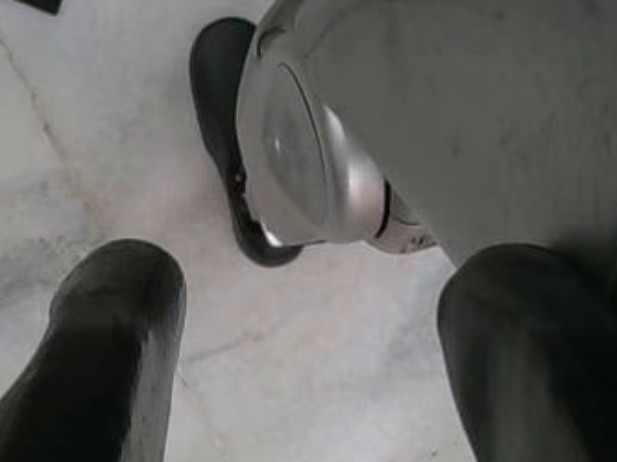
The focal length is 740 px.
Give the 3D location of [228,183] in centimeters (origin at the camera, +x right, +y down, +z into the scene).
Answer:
(-5.9, -3.4, 54.4)

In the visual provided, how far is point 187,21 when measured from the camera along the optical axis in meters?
0.531

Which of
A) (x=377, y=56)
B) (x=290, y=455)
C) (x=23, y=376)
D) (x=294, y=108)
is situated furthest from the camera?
(x=290, y=455)

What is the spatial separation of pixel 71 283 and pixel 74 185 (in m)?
0.476

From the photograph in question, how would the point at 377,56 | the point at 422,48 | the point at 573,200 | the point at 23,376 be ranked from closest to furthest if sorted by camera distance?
the point at 23,376, the point at 573,200, the point at 422,48, the point at 377,56

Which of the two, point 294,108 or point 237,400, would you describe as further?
point 237,400

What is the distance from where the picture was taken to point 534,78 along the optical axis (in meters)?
0.107

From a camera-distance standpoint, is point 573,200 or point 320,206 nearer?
point 573,200

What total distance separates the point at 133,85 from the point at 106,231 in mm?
111

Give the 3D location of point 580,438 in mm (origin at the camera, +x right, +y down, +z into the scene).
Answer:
(25, 19, 69)

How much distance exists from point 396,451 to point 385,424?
2.9 centimetres

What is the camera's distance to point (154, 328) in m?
0.084

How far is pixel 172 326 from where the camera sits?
100mm

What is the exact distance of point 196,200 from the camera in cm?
56.1

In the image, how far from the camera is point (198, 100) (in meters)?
0.536

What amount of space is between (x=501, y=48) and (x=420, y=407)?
21.79 inches

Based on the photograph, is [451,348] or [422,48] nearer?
[451,348]

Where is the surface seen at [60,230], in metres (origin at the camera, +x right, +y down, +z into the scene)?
(-0.188, 0.000, 0.548)

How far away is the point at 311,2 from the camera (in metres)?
0.208

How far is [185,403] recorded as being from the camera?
59.5cm

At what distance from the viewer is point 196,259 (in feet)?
1.874

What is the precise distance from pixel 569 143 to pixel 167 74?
1.542 feet

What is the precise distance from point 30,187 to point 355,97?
1.361 feet
